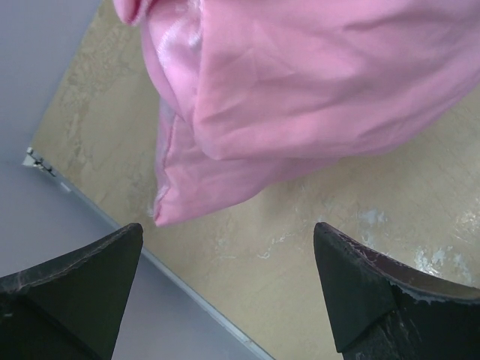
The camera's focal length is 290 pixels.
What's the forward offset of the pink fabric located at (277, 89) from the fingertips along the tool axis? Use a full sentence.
The remaining forward travel before the fingers are even with the pink fabric located at (277, 89) is 5.5 centimetres.

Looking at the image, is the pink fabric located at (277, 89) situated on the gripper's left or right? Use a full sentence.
To reach the pink fabric located at (277, 89), the hand has to go right.

